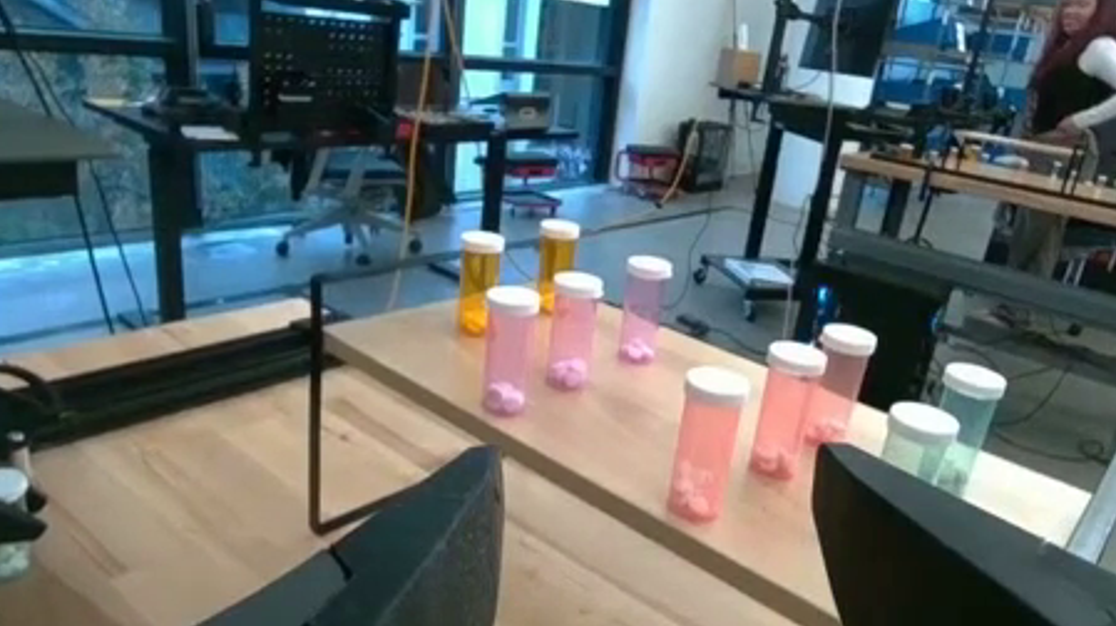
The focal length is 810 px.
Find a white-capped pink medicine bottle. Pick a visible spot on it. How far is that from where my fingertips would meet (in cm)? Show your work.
Where the fingertips would meet: pixel (673, 473), depth ≈ 10.9 cm
White-capped pink medicine bottle: pixel (575, 286), depth ≈ 43.2 cm
Ahead = object depth − fingertip depth = 43.2 − 10.9 = 32.3 cm
Right of the fingertips ≈ -2.1 cm
Down from the fingertips ≈ -4.5 cm
Total distance = √(ahead² + right² + down²) = √(32.3² + (-2.1)² + (-4.5)²) = 32.7 cm
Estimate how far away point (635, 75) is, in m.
5.210
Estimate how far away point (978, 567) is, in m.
0.069
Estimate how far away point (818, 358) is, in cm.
37.5
